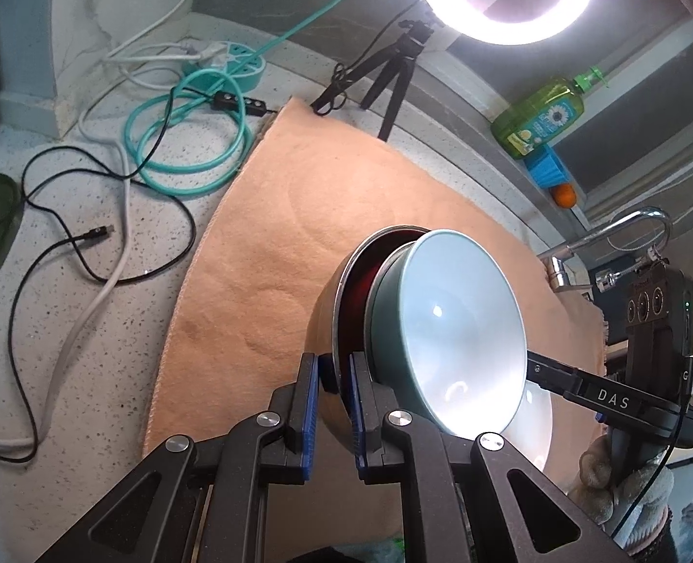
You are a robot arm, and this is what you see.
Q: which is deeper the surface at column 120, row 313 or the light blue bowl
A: The surface at column 120, row 313.
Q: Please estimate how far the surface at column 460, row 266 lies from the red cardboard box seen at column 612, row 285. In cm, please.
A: Not found.
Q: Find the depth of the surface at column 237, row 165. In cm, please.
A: 27.6 cm.
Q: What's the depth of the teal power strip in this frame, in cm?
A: 29.1 cm.
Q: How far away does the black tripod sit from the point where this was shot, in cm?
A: 34.2 cm.
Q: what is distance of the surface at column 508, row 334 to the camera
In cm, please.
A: 16.0 cm.
